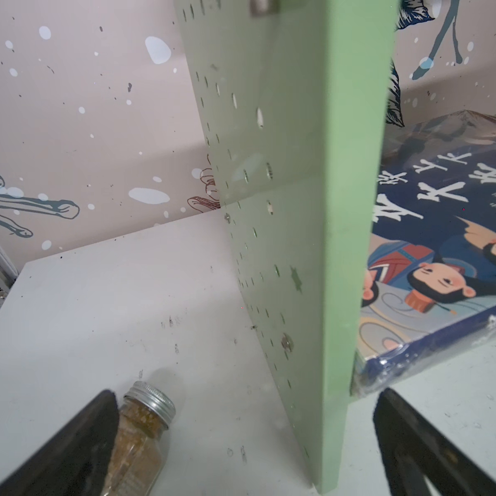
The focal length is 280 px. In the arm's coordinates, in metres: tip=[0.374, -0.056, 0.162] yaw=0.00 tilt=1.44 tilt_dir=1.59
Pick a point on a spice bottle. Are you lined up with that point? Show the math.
Spice bottle: at (148, 408)
Spot straight below the gripper: below the picture
Gap right in the picture ≈ -0.088 m
Gap up in the picture ≈ 0.059 m
Picture right, in the arm's axes = (cos(yaw), sin(yaw)) = (cos(0.00), sin(0.00)) = (1.000, 0.000)
Picture up, in the arm's axes = (-sin(yaw), cos(yaw)) = (0.000, 1.000)
Move = gap right · picture right + gap up · picture up = -0.088 · (1.000, 0.000) + 0.059 · (0.000, 1.000) = (-0.088, 0.059) m
Target = tip + move = (0.374, -0.056) + (-0.088, 0.059) = (0.286, 0.003) m
Distance to move = √((-0.088)² + 0.059²) = 0.106 m
Lined up (within 0.02 m)? 0.106 ≥ 0.02, so no
